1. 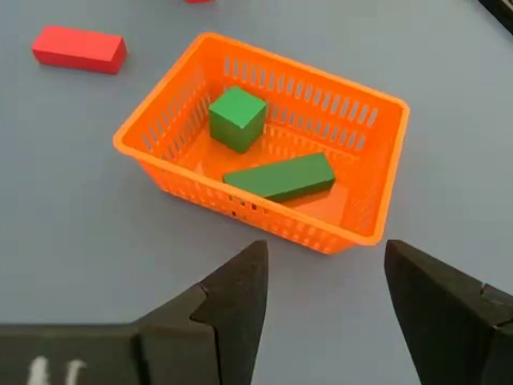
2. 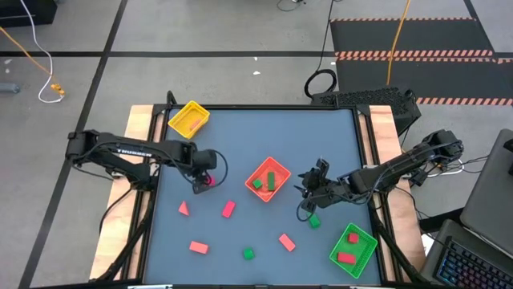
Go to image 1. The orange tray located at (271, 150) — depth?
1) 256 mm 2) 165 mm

1)

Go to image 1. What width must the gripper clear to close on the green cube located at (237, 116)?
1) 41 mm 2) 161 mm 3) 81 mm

1)

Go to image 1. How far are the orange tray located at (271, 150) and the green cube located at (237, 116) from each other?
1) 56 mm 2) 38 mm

2)

